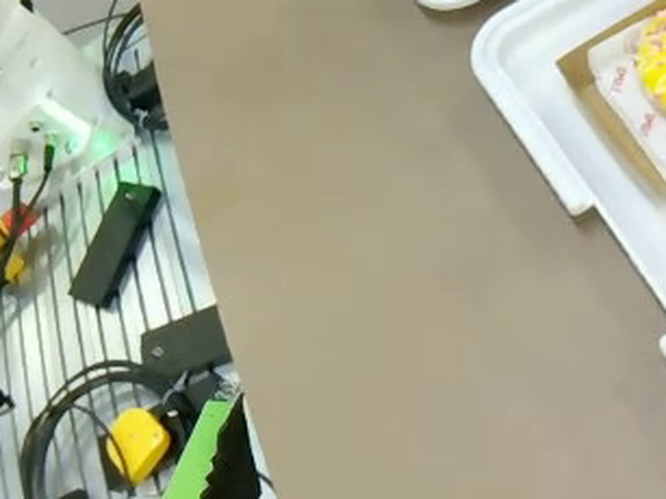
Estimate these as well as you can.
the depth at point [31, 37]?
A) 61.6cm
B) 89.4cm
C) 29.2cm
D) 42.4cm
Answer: B) 89.4cm
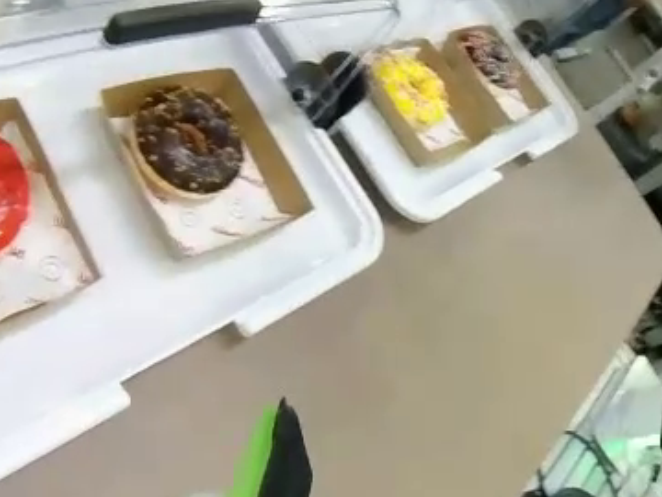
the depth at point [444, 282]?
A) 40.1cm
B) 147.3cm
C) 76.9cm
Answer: C) 76.9cm
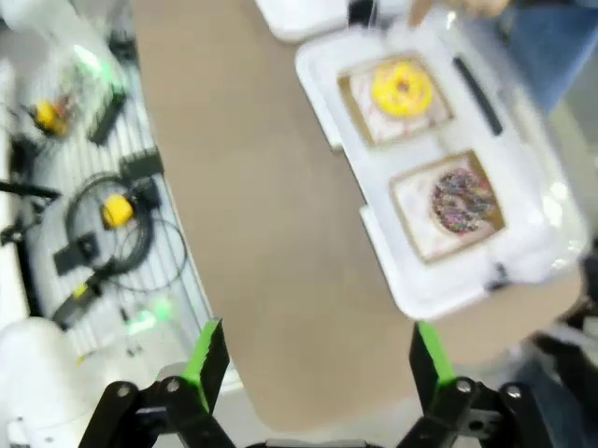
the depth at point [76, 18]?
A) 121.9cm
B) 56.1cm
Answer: B) 56.1cm
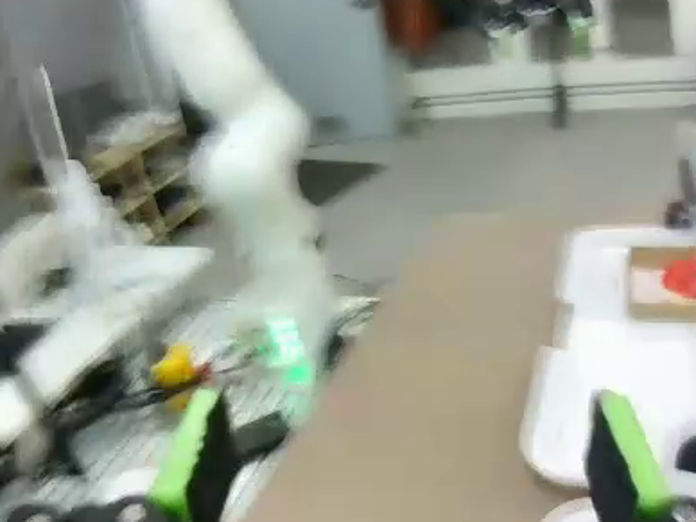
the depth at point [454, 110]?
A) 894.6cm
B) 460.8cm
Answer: B) 460.8cm
